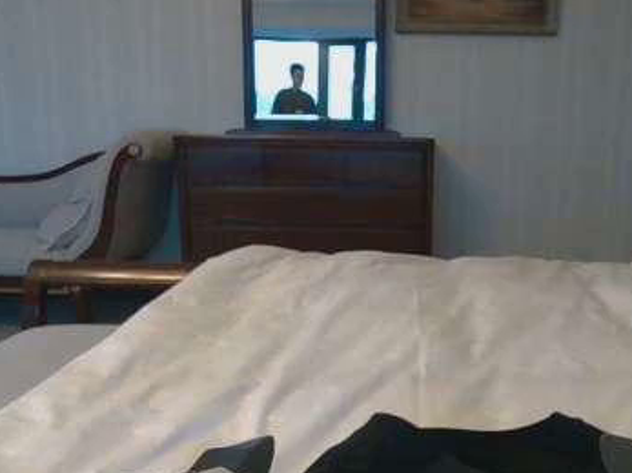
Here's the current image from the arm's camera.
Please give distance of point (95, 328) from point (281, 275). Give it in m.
0.52 m

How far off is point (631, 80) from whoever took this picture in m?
3.45 m

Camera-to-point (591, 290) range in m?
1.40 m

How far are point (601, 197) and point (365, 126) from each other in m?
1.26 m

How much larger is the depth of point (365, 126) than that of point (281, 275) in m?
2.08 m

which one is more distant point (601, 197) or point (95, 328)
Point (601, 197)

